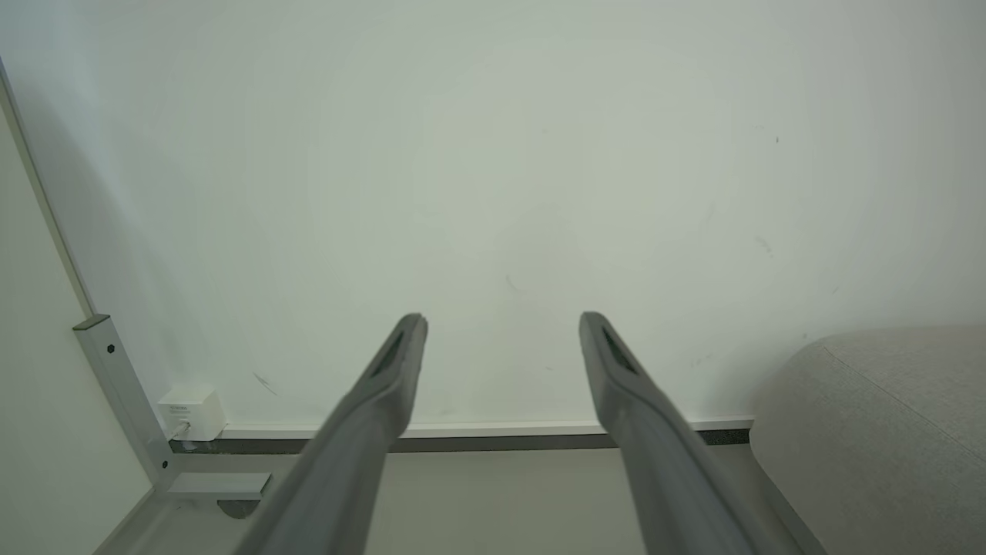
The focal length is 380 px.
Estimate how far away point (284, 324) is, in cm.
67.2
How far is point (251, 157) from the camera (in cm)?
56.5
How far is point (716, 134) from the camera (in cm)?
55.9
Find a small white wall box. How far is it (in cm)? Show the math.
Position in the image: (189, 405)
Opposite edges: (190, 385), (194, 440)
Apparent size = √((194 - 190)² + (440 - 385)²) = 55 px
Physical size ≈ 10.6 cm
Depth = focal length · physical size / apparent size = 380 · 10.6 / 55 = 73.2 cm
